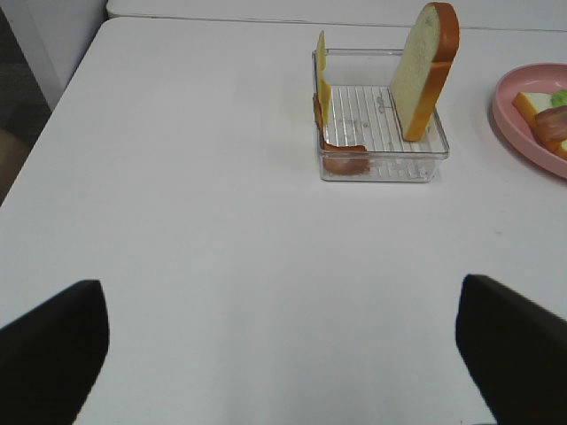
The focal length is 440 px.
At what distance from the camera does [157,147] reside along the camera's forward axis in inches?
20.01

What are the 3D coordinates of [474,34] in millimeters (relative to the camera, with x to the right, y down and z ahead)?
(300, -246, 687)

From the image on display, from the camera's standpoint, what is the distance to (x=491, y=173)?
49.5cm

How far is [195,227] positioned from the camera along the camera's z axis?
0.435 m

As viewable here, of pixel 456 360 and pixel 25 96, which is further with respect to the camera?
pixel 25 96

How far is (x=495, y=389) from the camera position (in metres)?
0.104

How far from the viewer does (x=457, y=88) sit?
0.597 metres

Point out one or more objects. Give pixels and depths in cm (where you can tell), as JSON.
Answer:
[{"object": "cheese square", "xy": [321, 63], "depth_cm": 51.3}, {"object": "clear tray", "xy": [382, 167]}]

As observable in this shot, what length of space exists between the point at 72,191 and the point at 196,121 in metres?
0.163

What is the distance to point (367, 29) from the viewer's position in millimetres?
692

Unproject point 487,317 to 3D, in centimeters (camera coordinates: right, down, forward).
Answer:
(5.0, 3.0, 10.6)

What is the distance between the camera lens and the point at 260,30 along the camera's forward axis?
0.681m

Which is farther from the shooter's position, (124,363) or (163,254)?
(163,254)

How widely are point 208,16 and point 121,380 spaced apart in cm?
56.2

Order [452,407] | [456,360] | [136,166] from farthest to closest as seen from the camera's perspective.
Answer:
[136,166] → [456,360] → [452,407]

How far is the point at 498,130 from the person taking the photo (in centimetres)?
54.4

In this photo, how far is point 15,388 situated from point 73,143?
1.563 ft

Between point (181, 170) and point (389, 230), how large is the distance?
9.18 inches
